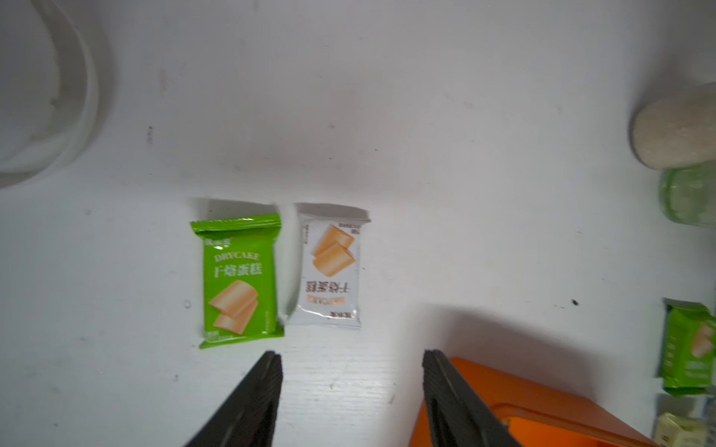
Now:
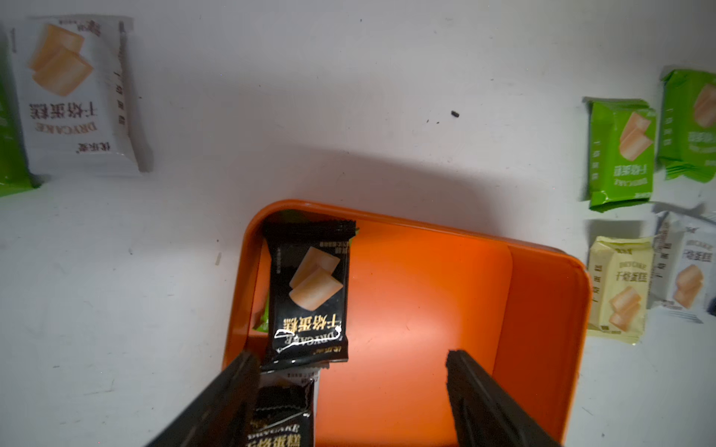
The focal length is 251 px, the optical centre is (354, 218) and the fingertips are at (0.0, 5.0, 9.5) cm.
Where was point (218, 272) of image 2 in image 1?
[390, 409]
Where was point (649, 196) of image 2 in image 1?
[708, 387]
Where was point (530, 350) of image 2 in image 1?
out of view
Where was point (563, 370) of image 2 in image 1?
out of view
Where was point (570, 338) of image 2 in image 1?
out of view
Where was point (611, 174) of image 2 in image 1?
[683, 366]
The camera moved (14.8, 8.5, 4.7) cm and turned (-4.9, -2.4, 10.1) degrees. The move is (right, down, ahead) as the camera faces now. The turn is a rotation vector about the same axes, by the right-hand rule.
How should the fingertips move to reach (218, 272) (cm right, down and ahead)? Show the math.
Match in image 1: (390, 409)
Lens distortion: small
Without the rotation = (390, 409) rotated by (4.9, 2.4, -10.1) degrees = (428, 369)
Parallax in x = 428 - 218 = 210 px
Pixels from centre = 428 - 354 = 74 px
Depth = (focal length * move right - pixels from centre * move ahead) / parallax = (251 * 14.8 - 74 * 4.7) / 210 = (3714.8 - 347.8) / 210 = 3367 / 210 = 16.0 cm
Right of the camera ≈ -8.6 cm
Down from the camera ≈ 3.2 cm
Offset = (right, down, depth) - fingertips = (-8.6, 3.2, 16.0) - (0.0, 5.0, 9.5) = (-8.6, -1.8, 6.5) cm
Between the fingers? no
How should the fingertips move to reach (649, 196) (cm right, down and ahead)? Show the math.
Match in image 1: (708, 387)
Lens distortion: small, but non-square pixels can throw off triangulation
Depth ≈ 19.0 cm
Right of the camera = (x - centre x) * depth / focal length = (649 - 354) * 19.0 / 251 = 22.3 cm
Down from the camera = (y - centre y) * depth / focal length = (196 - 218) * 19.0 / 251 = -1.7 cm
Offset = (right, down, depth) - fingertips = (22.3, -1.7, 19.0) - (0.0, 5.0, 9.5) = (22.3, -6.7, 9.5) cm
Between the fingers? no
